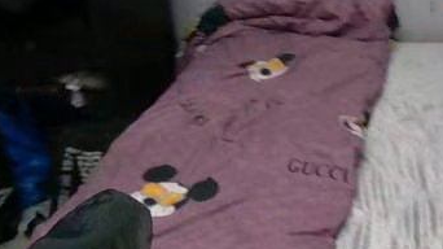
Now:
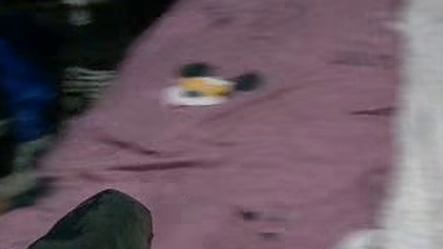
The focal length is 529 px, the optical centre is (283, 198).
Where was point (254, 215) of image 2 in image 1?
out of view
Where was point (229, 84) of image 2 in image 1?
[186, 193]
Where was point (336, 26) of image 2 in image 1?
[300, 129]
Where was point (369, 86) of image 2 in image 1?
[317, 200]
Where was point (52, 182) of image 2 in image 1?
out of view
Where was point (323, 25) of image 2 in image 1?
[288, 127]
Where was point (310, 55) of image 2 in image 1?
[268, 161]
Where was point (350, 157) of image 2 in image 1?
out of view
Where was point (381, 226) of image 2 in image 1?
out of view
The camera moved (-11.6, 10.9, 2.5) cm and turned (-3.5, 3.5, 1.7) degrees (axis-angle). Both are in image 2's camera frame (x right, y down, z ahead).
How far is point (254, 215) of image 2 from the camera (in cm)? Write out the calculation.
Match in image 1: out of view, so can't triangulate
Depth by eye ~ 50.3 cm
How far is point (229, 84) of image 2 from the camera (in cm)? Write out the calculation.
Match in image 1: (186, 193)
Lens distortion: small
Without the rotation = (186, 193) rotated by (3.5, -3.5, -1.7) degrees = (151, 164)
Shift in y = 164 - 84 = 80 px
Pixels from centre = 164 - 198 = -34 px
Depth = (focal length * move down - pixels from centre * move ahead) / shift = (529 * 10.9 - (-34) * 2.5) / 80 = (5766.1 - (-85)) / 80 = 5851.1 / 80 = 73.1 cm
